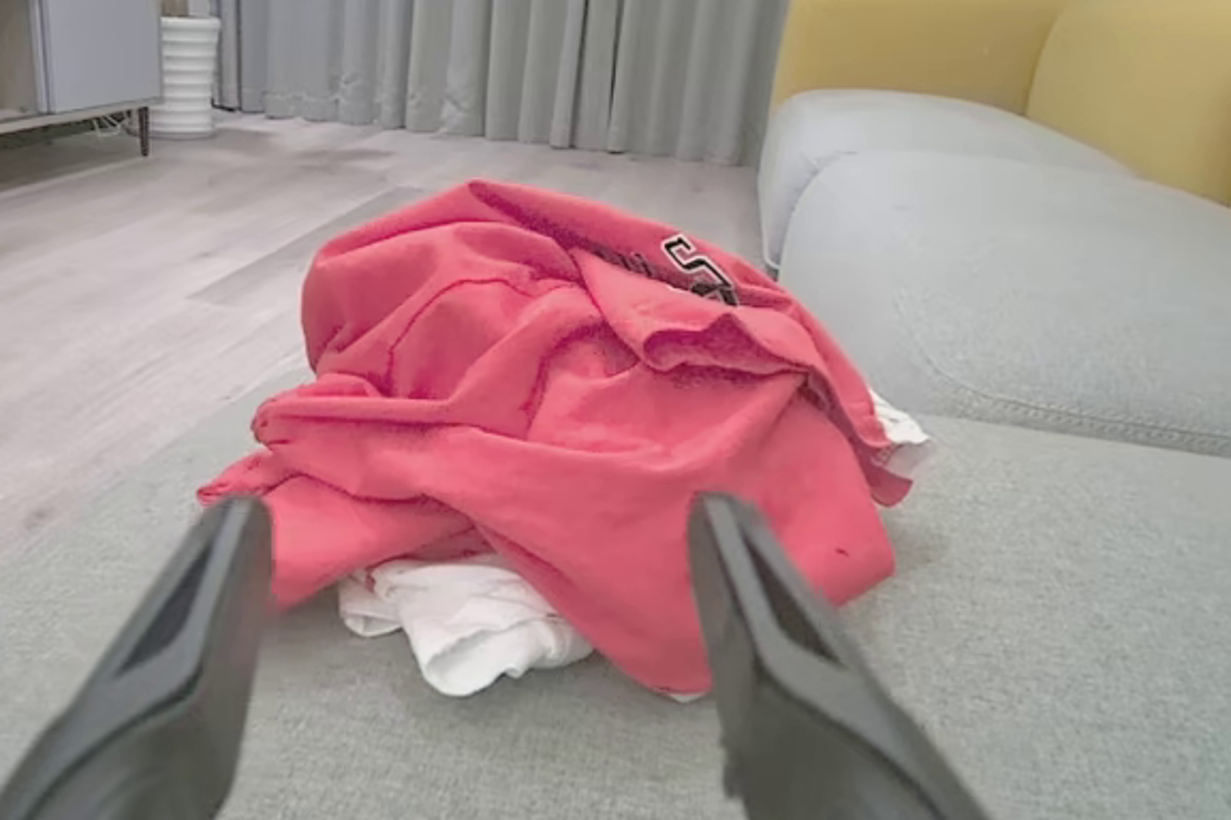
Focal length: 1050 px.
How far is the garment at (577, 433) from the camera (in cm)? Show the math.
Actual size: about 17.4 cm
Endpoints: (317, 374), (877, 503)
Apparent size = sqrt((877 - 317)^2 + (503 - 374)^2) = 575 px
Distance = focal length * actual size / apparent size = 1050 * 17.4 / 575 = 31.8 cm
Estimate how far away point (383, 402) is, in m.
0.299
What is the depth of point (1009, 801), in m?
0.252
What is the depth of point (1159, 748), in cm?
26.9
